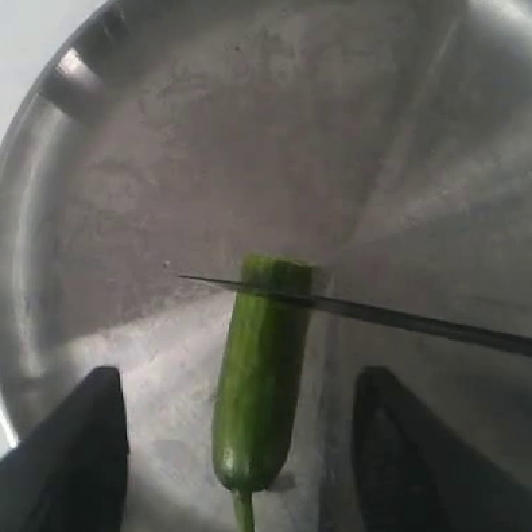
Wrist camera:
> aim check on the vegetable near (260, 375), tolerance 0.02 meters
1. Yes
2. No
2. No
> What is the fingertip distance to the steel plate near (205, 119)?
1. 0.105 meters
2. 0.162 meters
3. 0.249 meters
2. 0.162 meters
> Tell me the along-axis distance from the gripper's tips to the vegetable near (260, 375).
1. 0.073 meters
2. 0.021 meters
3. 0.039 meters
1. 0.073 meters
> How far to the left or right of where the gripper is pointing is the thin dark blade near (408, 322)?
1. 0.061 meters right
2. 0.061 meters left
1. 0.061 meters right
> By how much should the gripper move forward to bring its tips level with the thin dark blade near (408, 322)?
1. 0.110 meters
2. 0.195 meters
1. 0.110 meters
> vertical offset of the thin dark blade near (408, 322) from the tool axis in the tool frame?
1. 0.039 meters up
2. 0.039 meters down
2. 0.039 meters down
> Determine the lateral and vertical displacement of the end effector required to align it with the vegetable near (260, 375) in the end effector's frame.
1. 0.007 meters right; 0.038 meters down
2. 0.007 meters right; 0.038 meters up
1. 0.007 meters right; 0.038 meters down
